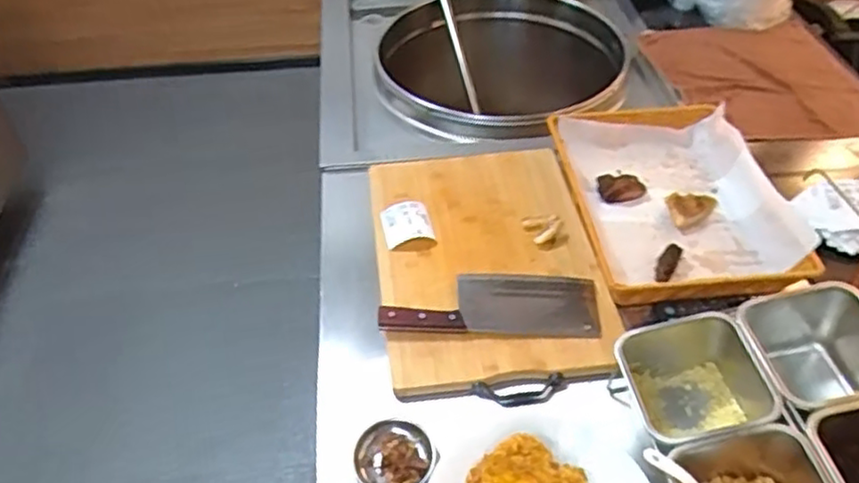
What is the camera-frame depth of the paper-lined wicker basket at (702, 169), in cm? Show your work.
Edge pixels: (548, 123), (823, 271)
Physical size across the view ≈ 43.6 cm
Size in the image = √((823 - 548)² + (271 - 123)²) = 312 px
Focal length ≈ 690 px
Depth = focal length × physical size / size in the image = 690 × 43.6 / 312 = 96.4 cm
